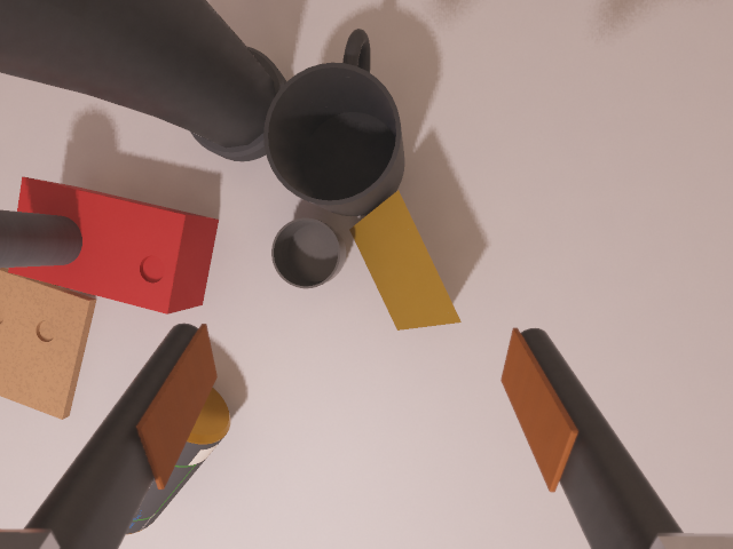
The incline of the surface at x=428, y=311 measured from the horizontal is 56°.
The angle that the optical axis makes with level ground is 82°.
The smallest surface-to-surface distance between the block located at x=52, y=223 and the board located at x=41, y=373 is 17 millimeters.
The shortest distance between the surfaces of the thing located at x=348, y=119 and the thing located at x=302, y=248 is 10 millimeters.
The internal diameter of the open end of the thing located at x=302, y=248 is 51 millimeters.
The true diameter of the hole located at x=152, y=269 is 21 millimeters.
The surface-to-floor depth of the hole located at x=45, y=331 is 4 millimeters.
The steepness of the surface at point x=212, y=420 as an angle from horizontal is 90°.
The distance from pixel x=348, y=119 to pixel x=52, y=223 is 236 millimeters.
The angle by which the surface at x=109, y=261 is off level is 0°.
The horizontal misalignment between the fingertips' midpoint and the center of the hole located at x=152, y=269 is 187 millimeters.
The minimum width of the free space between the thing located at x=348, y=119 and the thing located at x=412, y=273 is 5 millimeters.
